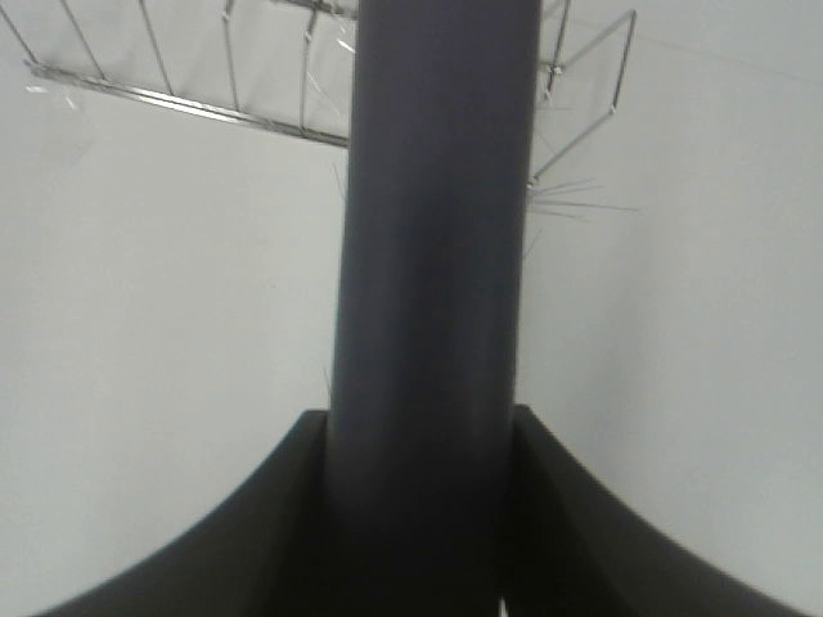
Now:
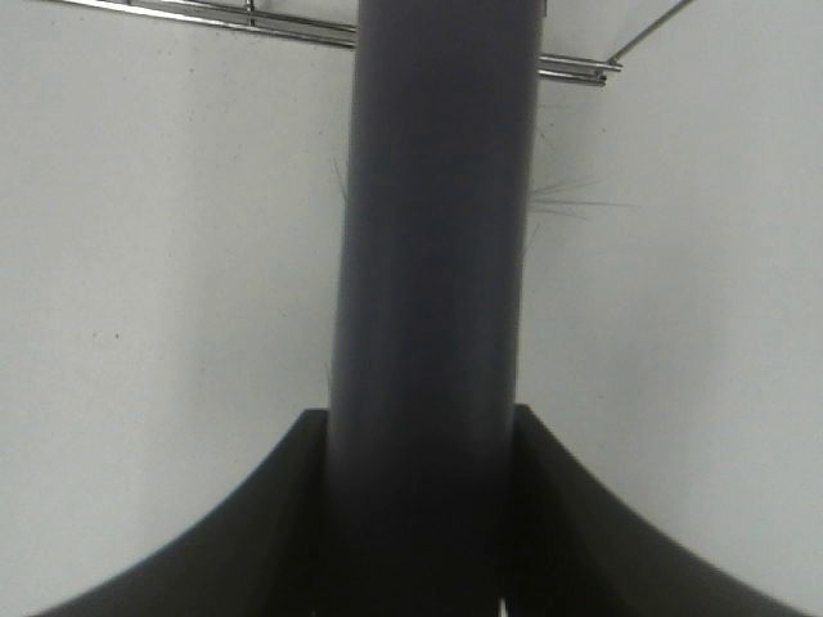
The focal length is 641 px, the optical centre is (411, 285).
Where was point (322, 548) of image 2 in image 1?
on the gripper
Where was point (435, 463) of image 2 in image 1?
moved
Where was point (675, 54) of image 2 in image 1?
[580, 174]
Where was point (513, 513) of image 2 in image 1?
on the gripper
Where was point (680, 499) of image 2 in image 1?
[574, 420]
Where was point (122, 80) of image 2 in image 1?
[294, 165]
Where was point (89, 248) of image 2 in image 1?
[268, 246]
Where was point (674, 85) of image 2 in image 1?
[579, 190]
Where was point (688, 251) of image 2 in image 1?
[584, 279]
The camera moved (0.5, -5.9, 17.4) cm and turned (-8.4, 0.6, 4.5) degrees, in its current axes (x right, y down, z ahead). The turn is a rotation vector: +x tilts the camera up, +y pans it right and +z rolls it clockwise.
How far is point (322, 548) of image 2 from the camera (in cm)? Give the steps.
Match in image 1: it moves with the camera, so can't triangulate
Depth ~ 9.8 cm
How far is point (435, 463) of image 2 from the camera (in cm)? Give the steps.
Match in image 1: it moved, so can't triangulate
Depth ~ 9.3 cm
